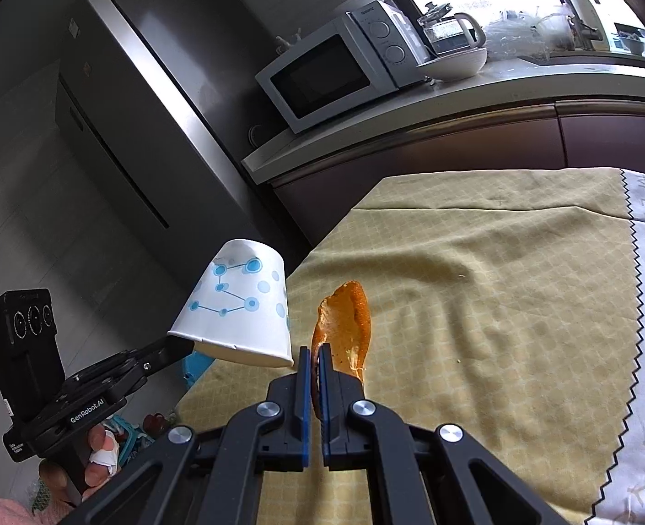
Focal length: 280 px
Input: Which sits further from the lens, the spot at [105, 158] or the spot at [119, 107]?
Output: The spot at [105, 158].
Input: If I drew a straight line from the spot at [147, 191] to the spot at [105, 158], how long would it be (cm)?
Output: 29.2 centimeters.
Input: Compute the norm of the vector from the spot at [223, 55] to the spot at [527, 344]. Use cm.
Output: 104.9 centimeters.
